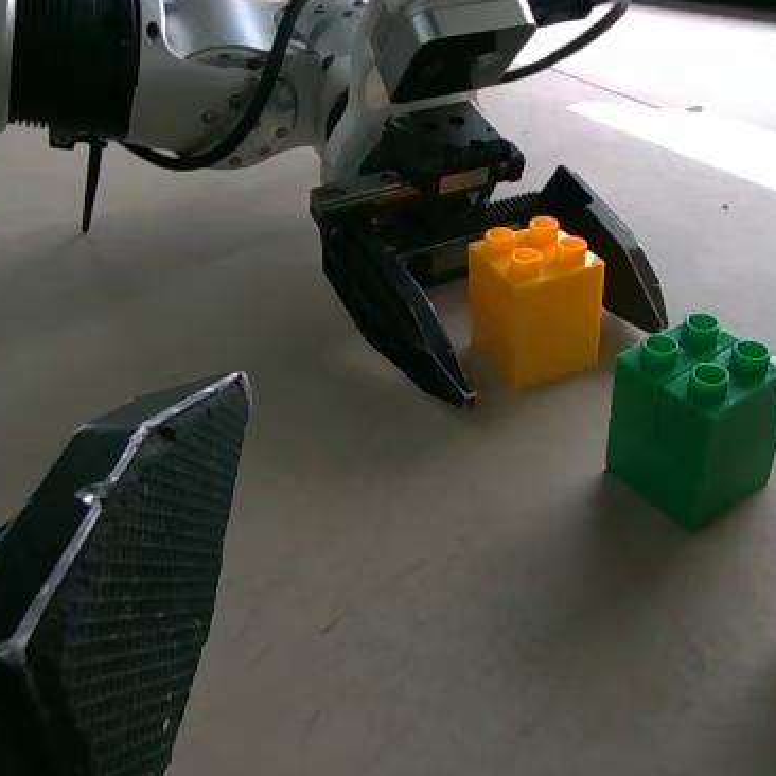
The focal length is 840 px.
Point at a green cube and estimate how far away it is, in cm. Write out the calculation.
Pixel: (700, 393)
Opposite edges: (673, 519), (714, 319)
Span in pixels = sqrt((714 - 673)**2 + (519 - 319)**2) = 204 px
Real span ~ 5.3 cm
Depth = focal length * real span / span in pixels = 840 * 5.3 / 204 = 21.8 cm
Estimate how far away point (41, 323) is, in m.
0.30
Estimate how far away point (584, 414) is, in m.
0.25
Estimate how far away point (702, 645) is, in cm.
18.5
